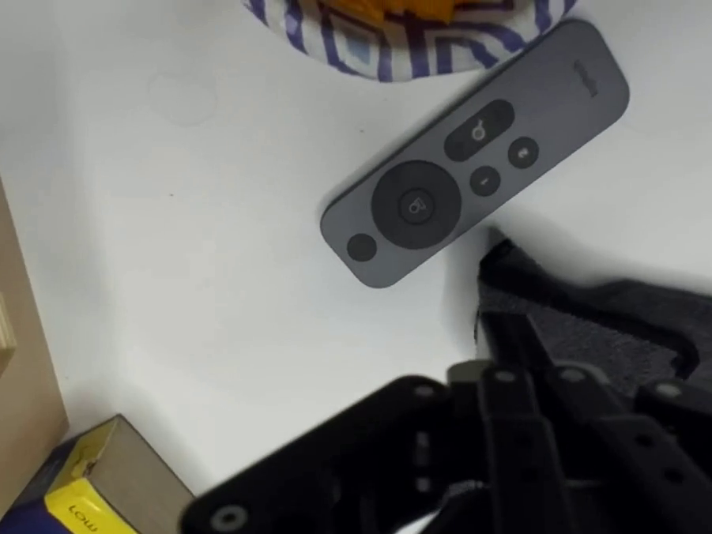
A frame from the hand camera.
Input: The small grey remote at [555, 97] less wide than 0.02 meters?
[A] Yes
[B] No
Output: B
Input: What is the longest dimension of the small grey remote at [555, 97]?
[A] 1.154 meters
[B] 0.573 meters
[C] 0.285 meters
[D] 0.141 meters
Output: D
Input: What's the depth to the small grey remote at [555, 97]?
[A] 0.241 meters
[B] 0.545 meters
[C] 0.362 meters
Output: A
